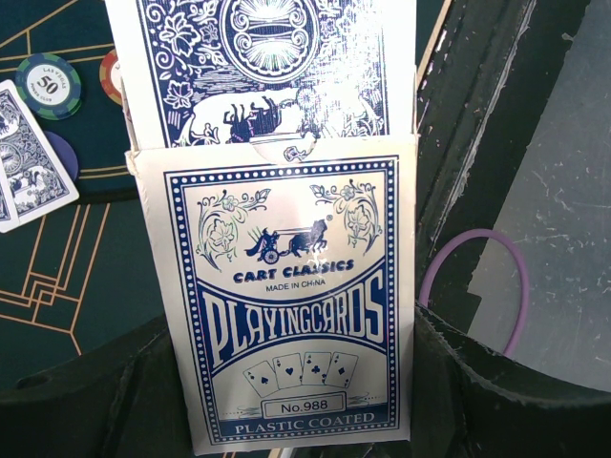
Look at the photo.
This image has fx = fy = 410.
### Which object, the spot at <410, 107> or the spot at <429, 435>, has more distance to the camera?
The farther one is the spot at <410, 107>.

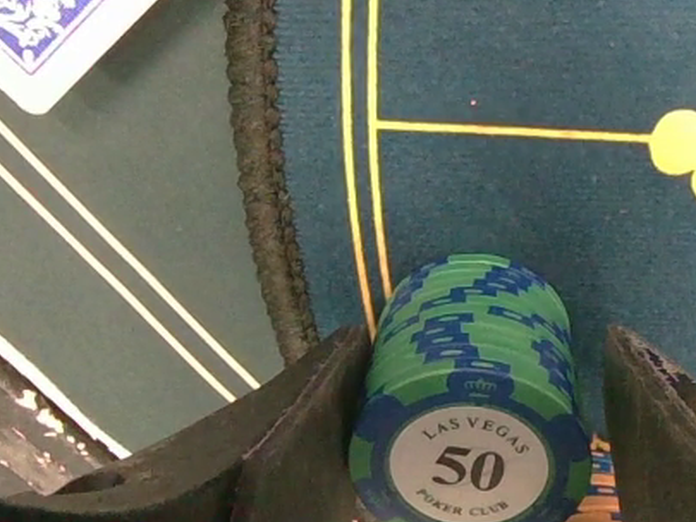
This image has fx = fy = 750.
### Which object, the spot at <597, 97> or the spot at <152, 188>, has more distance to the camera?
The farther one is the spot at <152, 188>.

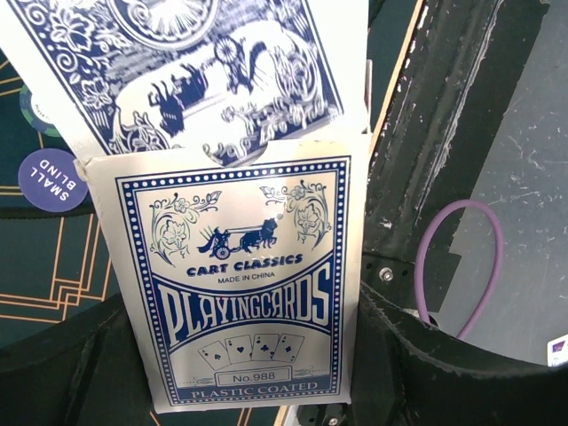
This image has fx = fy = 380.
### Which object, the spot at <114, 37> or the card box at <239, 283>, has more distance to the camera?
The farther one is the card box at <239, 283>.

